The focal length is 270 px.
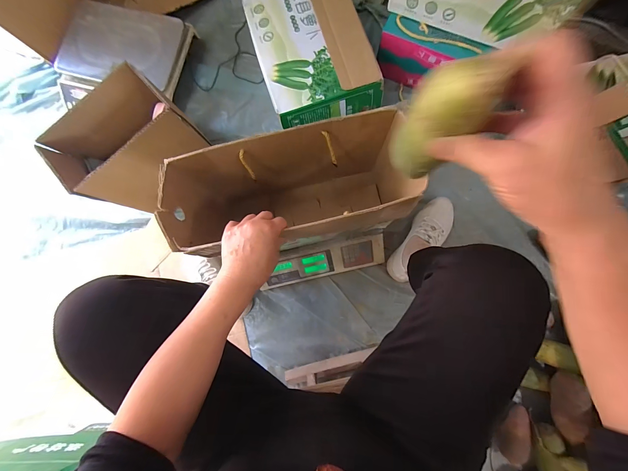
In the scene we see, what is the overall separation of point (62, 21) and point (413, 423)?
1330 mm

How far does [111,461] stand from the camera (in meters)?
0.226

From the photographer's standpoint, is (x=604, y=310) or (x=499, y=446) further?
(x=499, y=446)

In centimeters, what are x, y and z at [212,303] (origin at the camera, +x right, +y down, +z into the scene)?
(-11.6, 7.8, 31.0)

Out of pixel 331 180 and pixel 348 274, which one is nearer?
pixel 331 180

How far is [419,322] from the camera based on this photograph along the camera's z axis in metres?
0.334

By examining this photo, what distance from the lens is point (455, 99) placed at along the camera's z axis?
17.3 cm

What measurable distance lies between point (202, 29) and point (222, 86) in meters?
0.228

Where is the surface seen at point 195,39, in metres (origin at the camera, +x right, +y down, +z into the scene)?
(-0.370, -0.611, 0.849)

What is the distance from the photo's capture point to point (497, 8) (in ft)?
1.836

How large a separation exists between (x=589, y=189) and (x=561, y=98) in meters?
0.059

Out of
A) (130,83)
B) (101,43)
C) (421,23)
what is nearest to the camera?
(130,83)

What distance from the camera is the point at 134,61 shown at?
2.342ft

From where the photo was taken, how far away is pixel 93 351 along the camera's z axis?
0.312 metres

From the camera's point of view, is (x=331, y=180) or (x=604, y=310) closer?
(x=604, y=310)

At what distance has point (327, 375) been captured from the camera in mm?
675

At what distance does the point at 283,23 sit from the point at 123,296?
2.331ft

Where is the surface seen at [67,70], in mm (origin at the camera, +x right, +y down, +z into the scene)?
(-686, -458, 757)

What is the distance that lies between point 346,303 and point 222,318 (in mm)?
461

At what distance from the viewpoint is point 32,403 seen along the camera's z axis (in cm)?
114.9

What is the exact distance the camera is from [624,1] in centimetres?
67.0

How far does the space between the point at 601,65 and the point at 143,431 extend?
102.3cm

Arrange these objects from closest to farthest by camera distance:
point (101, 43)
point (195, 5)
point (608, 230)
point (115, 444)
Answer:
point (608, 230) < point (115, 444) < point (101, 43) < point (195, 5)
